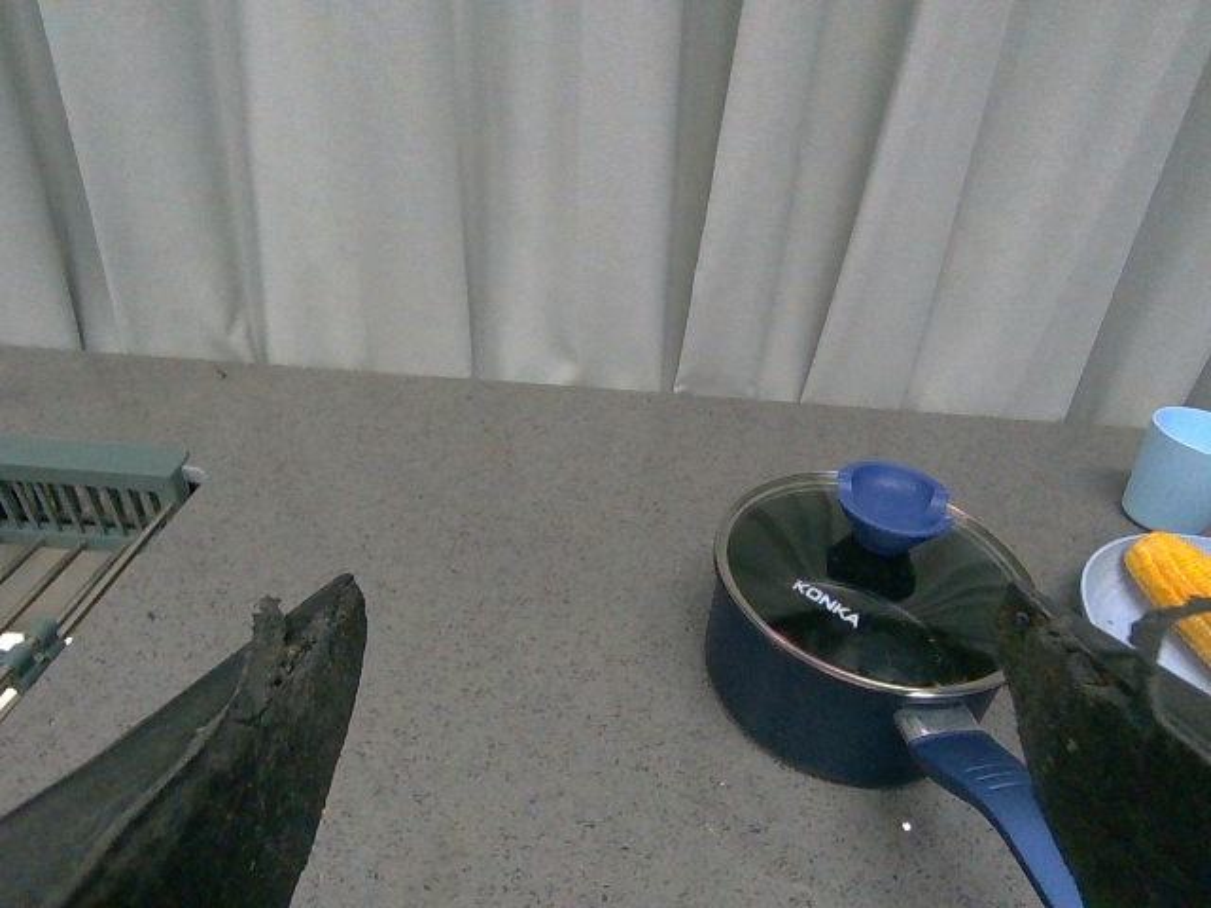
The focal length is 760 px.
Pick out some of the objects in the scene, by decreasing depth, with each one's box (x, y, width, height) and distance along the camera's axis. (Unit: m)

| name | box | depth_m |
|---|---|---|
| white curtain | [0, 0, 1211, 424] | 0.633 |
| green dish rack | [0, 435, 201, 284] | 0.611 |
| light blue cup | [1122, 407, 89, 126] | 0.579 |
| white plate | [1080, 533, 131, 161] | 0.518 |
| yellow corn cob | [1124, 532, 87, 132] | 0.492 |
| dark blue cooking pot | [706, 473, 374, 435] | 0.349 |

